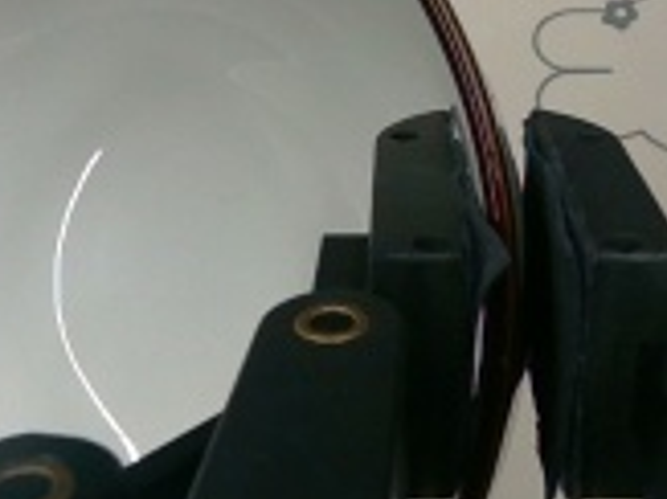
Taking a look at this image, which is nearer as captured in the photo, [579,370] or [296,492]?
[296,492]

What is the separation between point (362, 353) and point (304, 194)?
7.4 cm

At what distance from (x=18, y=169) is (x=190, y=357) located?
46 millimetres

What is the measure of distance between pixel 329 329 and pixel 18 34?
0.101 metres

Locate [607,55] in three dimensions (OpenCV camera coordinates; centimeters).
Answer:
(8.5, -6.0, 26.7)

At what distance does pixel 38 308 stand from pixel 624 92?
0.595 ft

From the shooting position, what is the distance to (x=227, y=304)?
149mm

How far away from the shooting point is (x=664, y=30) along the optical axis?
0.266 m

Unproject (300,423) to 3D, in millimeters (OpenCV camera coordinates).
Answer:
(-2, 13, 66)

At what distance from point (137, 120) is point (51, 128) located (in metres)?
0.016

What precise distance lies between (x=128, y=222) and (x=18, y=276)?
2.2 cm

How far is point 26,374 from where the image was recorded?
0.158 metres

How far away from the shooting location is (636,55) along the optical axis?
26.5 centimetres

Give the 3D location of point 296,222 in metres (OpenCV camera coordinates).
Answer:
(-0.005, -0.004, 0.145)

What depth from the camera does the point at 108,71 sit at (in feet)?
0.505

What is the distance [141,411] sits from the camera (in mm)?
152

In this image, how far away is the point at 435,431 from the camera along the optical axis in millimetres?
83

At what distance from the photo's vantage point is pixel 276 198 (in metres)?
0.147

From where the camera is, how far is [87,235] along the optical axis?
158mm
